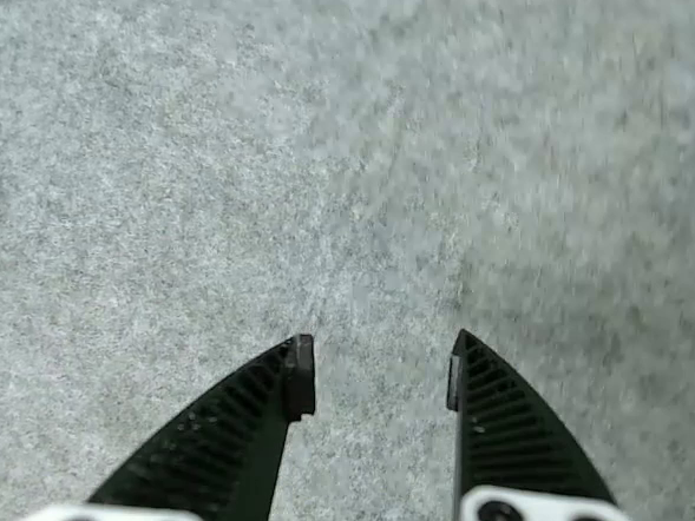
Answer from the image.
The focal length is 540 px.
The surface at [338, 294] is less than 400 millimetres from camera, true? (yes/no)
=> Yes
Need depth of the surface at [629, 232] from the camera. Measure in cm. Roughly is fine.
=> Its depth is about 24 centimetres.
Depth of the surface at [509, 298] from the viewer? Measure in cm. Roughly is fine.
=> 24 centimetres, roughly.
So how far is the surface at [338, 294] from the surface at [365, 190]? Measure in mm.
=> ~48 millimetres
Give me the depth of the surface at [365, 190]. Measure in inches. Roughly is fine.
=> Roughly 9 inches from the viewpoint.
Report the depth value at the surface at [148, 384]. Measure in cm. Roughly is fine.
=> Depth: 23 centimetres.
